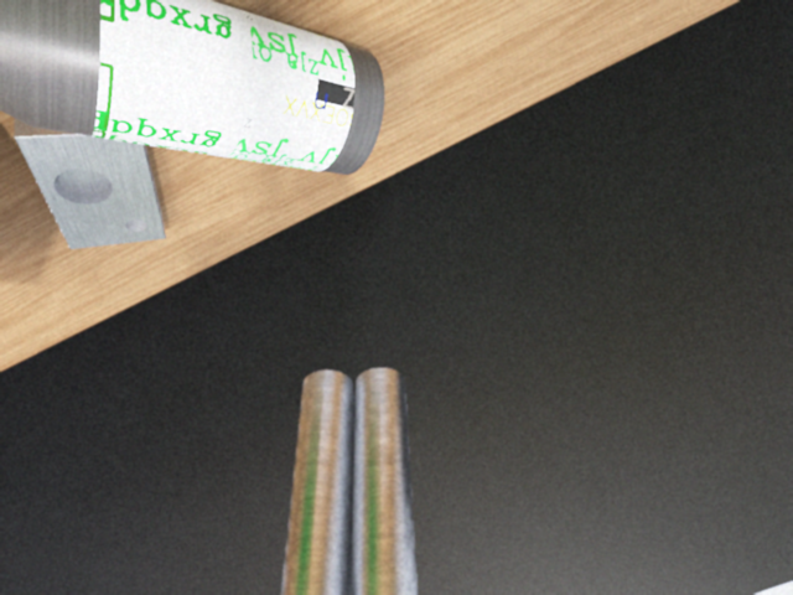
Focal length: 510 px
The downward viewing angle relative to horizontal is 27°.
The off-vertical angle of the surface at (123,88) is 72°.
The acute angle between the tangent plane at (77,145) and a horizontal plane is 0°.
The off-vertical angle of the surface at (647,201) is 0°.
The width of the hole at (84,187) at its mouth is 2.4 cm.
